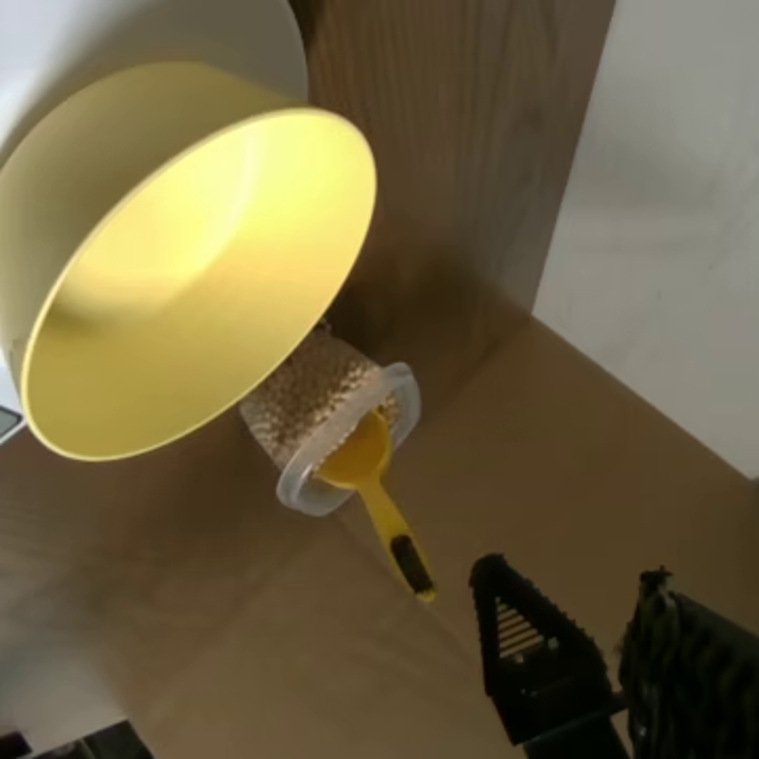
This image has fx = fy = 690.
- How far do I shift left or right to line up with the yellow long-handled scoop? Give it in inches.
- Probably 1.3 inches to the right.
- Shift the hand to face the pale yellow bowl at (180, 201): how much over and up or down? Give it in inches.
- Move 1.6 inches to the left and 1.1 inches up.
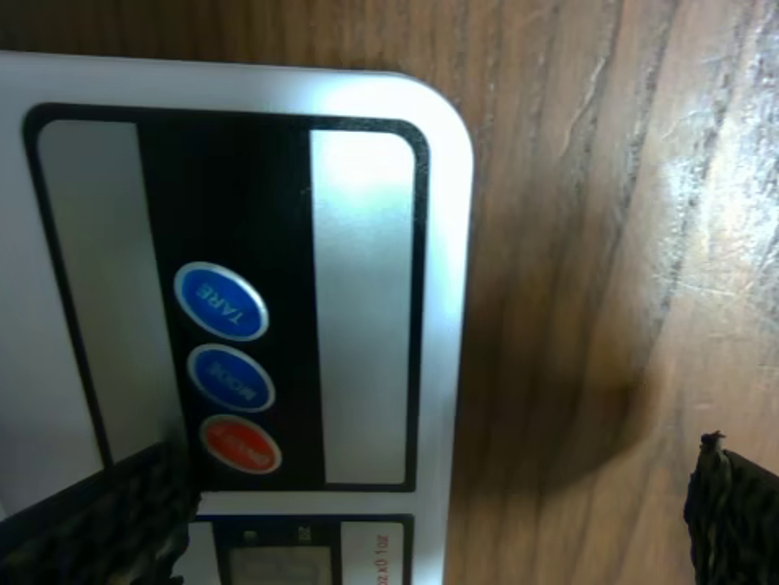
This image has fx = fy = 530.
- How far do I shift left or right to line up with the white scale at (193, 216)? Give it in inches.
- Probably 1.4 inches to the left.
